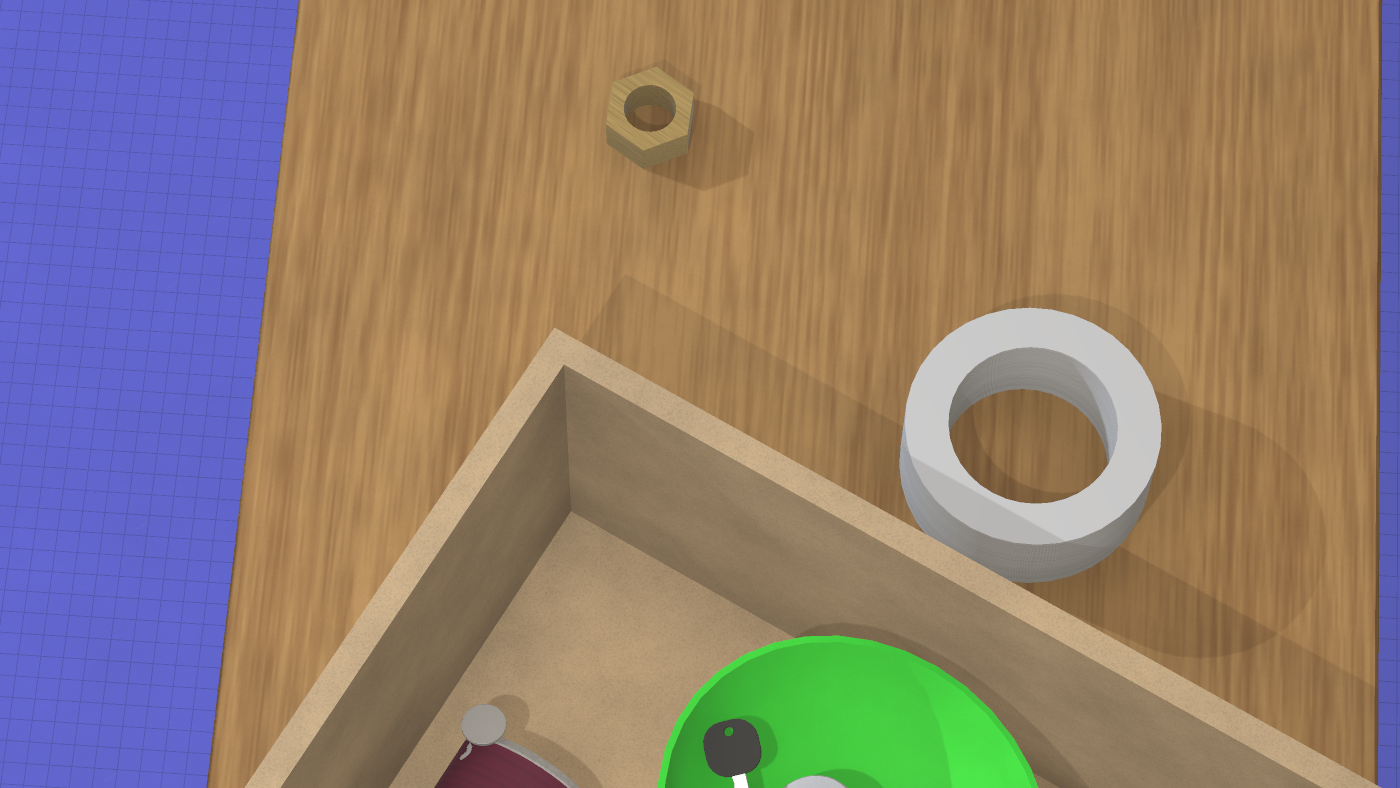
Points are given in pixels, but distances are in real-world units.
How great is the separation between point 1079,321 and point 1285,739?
0.907ft

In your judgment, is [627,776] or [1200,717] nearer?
[1200,717]

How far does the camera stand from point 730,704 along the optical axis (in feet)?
5.937

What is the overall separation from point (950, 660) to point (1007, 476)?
14.8 cm

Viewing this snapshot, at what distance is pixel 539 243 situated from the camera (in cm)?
202.3

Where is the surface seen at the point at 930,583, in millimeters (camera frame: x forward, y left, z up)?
(1793, -95, -79)

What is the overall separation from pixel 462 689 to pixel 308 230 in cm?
24.0

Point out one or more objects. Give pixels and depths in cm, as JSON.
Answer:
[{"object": "coin", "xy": [483, 725], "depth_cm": 186.0}]

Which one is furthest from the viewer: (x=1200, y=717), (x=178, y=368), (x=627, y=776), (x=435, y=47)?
(x=178, y=368)

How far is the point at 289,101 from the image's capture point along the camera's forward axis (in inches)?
80.75

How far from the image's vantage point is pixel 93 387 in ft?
9.494

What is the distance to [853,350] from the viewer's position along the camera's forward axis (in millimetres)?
2003

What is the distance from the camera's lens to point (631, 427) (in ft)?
6.011

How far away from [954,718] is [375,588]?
0.286 m

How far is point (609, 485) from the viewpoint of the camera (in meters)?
1.909

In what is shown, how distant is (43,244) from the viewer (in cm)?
293.5

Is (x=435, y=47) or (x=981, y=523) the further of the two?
(x=435, y=47)

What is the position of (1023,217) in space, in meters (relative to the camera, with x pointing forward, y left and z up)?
(2.030, -0.152, 0.083)
